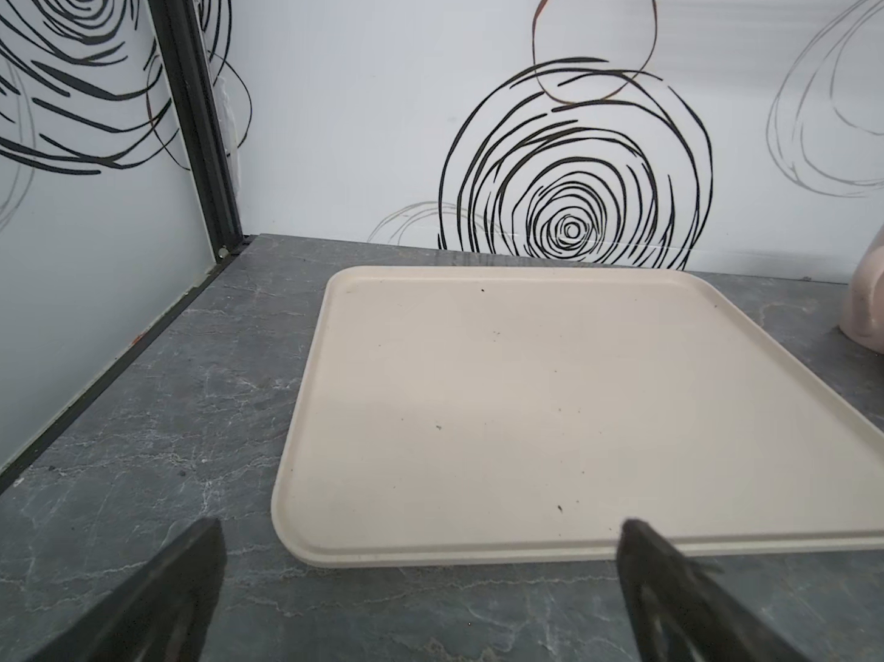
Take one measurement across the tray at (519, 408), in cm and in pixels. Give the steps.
Physical span ≈ 38.4 cm
Opposite edges: (293, 417), (852, 407)
Span in the image = √((852 − 293)² + (417 − 407)²) = 559 px
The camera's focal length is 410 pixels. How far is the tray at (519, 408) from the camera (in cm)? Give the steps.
Distance = focal length × physical span ÷ span in the image = 410 × 38.4 ÷ 559 = 28.2 cm
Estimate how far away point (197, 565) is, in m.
0.084
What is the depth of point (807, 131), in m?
0.427
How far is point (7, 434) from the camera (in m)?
0.289
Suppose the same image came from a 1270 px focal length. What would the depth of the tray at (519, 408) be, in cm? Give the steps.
Distance = focal length × physical span ÷ span in the image = 1270 × 38.4 ÷ 559 = 87.2 cm
